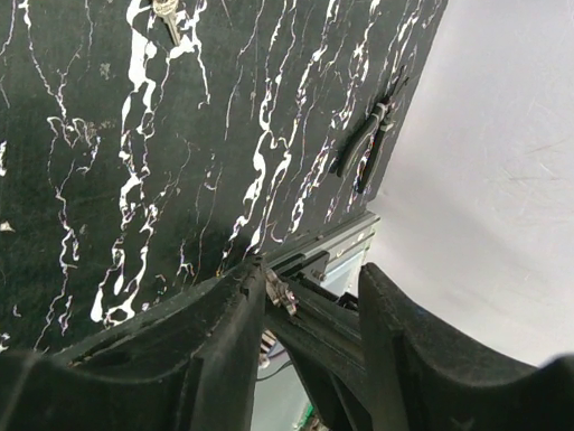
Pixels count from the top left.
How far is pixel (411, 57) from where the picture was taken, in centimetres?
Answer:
About 62.4 cm
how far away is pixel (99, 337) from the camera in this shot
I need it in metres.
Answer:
About 0.328 m
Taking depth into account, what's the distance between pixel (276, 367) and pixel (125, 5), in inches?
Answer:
About 22.2 in
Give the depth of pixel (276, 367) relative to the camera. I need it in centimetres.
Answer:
About 69.6 cm
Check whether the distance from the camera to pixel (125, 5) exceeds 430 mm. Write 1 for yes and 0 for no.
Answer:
0
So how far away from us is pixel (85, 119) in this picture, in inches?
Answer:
About 9.6 in
